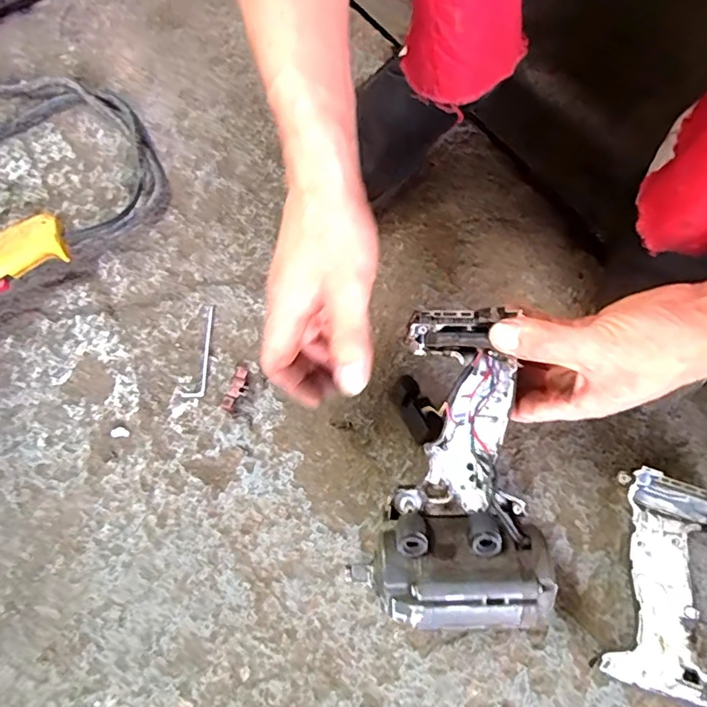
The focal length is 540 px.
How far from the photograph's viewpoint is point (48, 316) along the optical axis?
0.499 meters

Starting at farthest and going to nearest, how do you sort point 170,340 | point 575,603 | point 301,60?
1. point 170,340
2. point 575,603
3. point 301,60

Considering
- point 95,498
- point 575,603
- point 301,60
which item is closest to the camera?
point 301,60

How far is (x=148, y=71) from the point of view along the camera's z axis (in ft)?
1.923

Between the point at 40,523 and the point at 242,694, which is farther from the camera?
the point at 40,523

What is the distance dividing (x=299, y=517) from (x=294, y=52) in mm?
327

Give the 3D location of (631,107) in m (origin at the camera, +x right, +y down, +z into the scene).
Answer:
(0.292, -0.259, 0.563)

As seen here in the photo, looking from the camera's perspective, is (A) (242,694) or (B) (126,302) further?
(B) (126,302)

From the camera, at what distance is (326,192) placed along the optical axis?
12.38 inches

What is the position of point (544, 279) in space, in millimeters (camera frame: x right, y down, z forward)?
(175, -68, 492)

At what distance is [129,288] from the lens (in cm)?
50.3

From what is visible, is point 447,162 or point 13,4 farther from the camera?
point 13,4

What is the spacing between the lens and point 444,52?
0.363 metres

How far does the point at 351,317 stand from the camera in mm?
320

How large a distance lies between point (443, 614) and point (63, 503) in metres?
0.315

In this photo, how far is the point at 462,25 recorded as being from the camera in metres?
0.335

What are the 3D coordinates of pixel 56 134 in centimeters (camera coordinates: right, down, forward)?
(-31.4, -23.2, 56.6)

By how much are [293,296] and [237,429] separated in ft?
0.563

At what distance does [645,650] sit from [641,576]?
0.158 feet

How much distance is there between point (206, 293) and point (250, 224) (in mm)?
83

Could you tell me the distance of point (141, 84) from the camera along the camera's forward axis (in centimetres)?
58.1

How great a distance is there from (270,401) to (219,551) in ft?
0.415

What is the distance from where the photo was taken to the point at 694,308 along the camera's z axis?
1.044 ft
